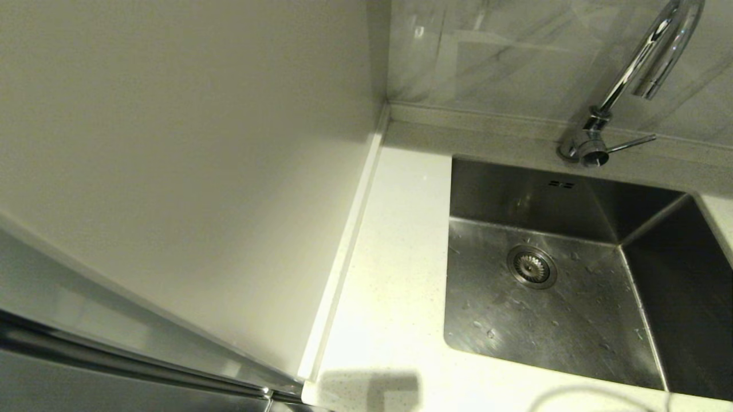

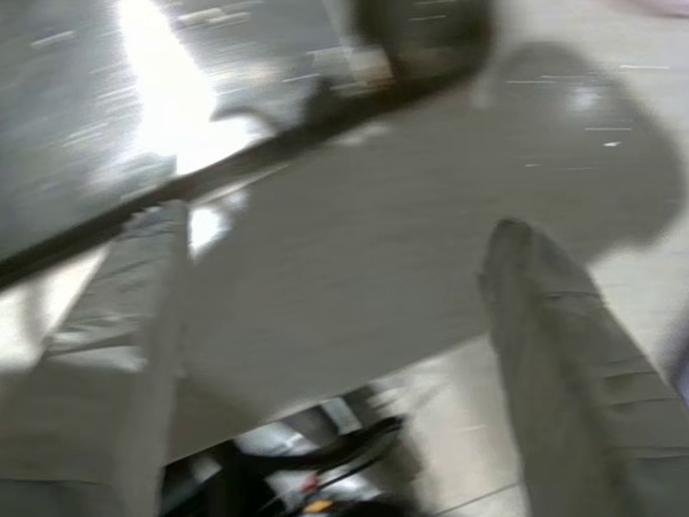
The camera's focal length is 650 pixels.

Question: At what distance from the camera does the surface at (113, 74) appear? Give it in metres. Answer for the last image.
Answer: 0.285m.

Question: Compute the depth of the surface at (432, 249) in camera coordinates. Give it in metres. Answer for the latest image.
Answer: 0.277m.

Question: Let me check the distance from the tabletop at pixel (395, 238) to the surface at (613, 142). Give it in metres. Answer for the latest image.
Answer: 0.095m.

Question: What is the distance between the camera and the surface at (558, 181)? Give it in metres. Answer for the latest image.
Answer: 0.276m.

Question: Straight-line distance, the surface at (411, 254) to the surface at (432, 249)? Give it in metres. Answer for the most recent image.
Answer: 0.009m.

